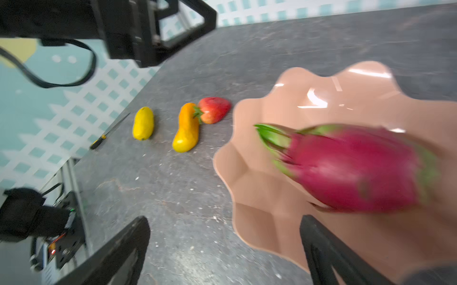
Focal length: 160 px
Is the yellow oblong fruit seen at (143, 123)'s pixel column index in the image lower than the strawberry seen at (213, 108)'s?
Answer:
yes
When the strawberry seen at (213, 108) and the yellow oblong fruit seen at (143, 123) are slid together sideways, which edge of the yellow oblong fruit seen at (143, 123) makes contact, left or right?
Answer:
right
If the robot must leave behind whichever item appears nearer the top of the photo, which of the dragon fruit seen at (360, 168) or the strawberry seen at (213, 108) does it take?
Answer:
the dragon fruit
